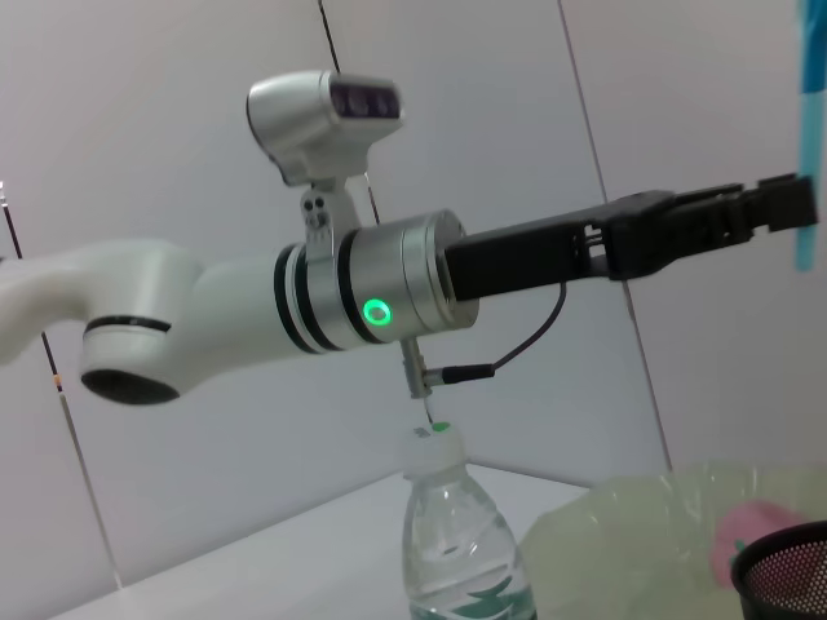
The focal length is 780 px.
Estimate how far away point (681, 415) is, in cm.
64.0
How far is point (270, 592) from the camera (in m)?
0.722
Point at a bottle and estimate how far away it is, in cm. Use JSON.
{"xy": [459, 541], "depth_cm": 37.0}
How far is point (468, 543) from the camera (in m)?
0.370
